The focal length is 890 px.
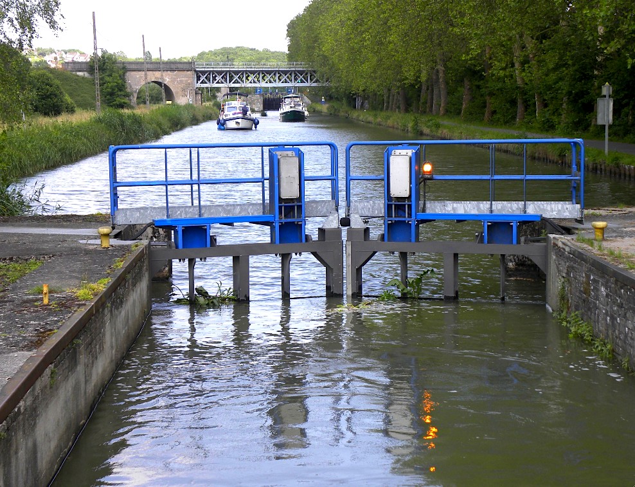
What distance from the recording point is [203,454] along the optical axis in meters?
6.97

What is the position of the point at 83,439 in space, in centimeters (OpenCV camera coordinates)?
(-191, 160, 725)

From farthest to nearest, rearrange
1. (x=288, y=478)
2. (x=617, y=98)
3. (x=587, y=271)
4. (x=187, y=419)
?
1. (x=617, y=98)
2. (x=587, y=271)
3. (x=187, y=419)
4. (x=288, y=478)

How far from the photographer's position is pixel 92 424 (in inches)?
298

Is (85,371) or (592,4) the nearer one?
(85,371)

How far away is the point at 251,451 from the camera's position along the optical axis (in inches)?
278

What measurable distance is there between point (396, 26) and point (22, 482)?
43558 mm

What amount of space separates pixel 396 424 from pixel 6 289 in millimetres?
4170

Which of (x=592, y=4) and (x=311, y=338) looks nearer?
(x=311, y=338)

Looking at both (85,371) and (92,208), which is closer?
(85,371)

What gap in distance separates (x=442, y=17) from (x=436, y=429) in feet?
121

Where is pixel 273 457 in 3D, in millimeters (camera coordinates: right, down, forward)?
(-344, 1669, 6938)

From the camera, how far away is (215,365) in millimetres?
9391

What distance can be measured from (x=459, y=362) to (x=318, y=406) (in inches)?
79.5

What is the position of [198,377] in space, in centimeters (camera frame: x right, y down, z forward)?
(-120, 135, 892)

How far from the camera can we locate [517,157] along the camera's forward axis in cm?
3497

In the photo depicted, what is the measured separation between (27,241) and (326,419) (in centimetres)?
593

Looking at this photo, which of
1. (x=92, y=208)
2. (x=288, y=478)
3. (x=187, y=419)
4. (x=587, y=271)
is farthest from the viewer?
(x=92, y=208)

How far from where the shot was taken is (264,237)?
17.6m

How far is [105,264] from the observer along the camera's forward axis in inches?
395

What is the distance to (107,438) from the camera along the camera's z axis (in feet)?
24.0

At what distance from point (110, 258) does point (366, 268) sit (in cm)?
533

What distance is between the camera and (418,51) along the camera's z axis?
47.2 meters
